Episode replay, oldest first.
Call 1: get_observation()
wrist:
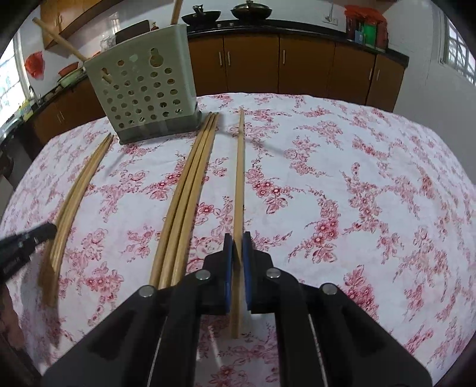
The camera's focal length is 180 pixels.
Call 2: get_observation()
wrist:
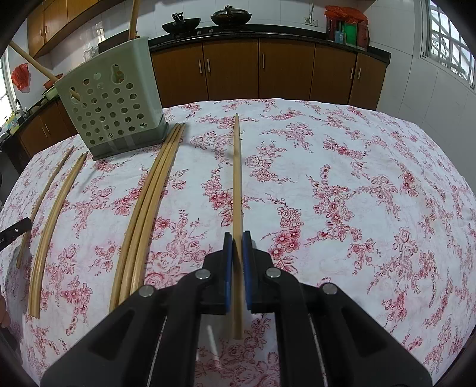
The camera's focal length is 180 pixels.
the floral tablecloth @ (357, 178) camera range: 166 mm
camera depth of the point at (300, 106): 286 mm
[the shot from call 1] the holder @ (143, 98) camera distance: 180 mm
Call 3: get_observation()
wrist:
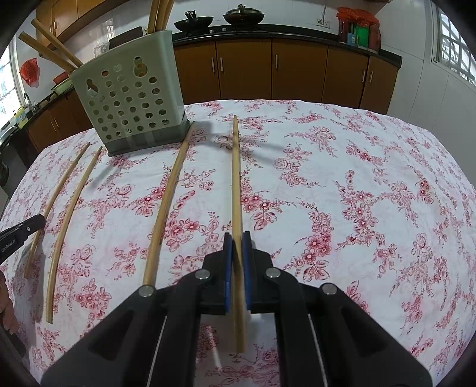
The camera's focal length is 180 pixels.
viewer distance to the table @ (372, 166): 176 mm
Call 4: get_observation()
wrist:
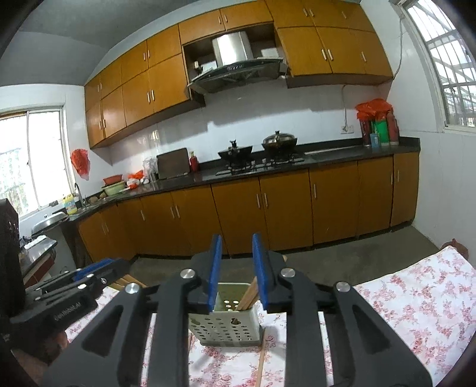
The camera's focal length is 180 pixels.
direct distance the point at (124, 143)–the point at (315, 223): 2477 mm
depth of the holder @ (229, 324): 239 mm
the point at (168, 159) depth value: 1963 mm
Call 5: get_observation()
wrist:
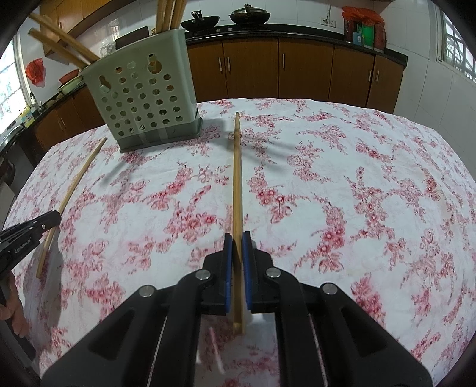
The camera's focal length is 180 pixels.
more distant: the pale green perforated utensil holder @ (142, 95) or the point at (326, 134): The point at (326, 134)
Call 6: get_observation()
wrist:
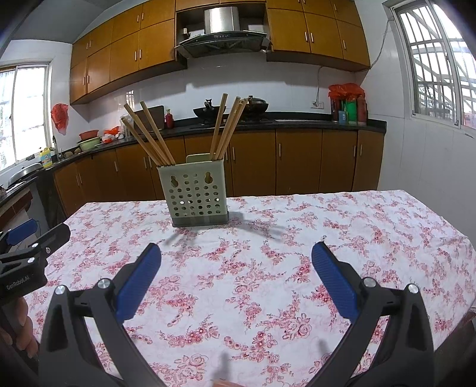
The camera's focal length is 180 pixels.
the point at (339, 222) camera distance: 363 mm
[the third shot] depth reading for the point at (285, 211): 144 mm
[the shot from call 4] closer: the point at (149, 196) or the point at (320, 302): The point at (320, 302)
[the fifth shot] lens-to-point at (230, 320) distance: 94 mm
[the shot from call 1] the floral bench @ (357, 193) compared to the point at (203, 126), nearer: The floral bench @ (357, 193)
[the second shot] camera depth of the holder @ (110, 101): 158 mm
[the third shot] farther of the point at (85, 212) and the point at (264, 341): The point at (85, 212)
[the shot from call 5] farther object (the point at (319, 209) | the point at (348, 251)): The point at (319, 209)
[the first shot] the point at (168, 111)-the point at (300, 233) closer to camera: The point at (300, 233)
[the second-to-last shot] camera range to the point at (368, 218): 129 mm
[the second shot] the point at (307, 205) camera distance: 147 mm
